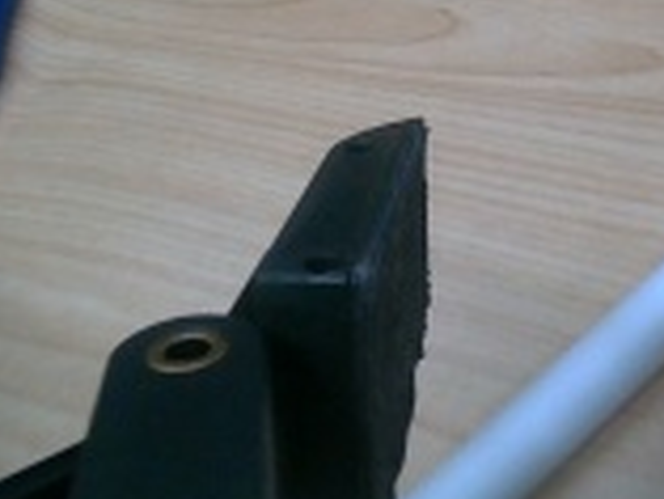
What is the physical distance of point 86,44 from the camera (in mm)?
239

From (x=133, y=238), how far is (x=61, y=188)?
0.081 feet

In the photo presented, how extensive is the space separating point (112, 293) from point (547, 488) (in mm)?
92

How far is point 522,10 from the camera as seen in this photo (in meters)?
0.21

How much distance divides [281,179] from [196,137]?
0.03 m

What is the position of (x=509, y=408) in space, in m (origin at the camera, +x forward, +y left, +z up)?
(0.145, -0.028, -0.025)

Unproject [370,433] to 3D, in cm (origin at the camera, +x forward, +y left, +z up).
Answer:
(7.9, -0.4, -1.5)

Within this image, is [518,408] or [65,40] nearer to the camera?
[518,408]

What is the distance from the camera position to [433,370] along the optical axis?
163 mm

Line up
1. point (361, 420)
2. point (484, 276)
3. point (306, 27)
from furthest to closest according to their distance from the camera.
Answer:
point (306, 27) > point (484, 276) > point (361, 420)

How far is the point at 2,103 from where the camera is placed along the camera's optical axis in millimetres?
233

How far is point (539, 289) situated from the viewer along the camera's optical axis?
16.7 cm

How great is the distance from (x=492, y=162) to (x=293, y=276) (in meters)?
0.12

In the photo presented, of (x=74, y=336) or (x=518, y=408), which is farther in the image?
(x=74, y=336)

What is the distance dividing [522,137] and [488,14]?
4.1 centimetres

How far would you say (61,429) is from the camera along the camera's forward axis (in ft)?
0.58

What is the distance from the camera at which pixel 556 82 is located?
0.642 feet

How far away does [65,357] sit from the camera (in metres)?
0.18

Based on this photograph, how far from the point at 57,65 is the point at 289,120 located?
66 mm

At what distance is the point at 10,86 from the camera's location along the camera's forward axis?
9.28 inches

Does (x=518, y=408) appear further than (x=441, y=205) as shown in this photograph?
No

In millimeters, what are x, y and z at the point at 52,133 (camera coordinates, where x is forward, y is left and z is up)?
(222, 61, 27)

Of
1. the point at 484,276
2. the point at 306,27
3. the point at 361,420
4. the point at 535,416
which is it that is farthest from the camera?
the point at 306,27
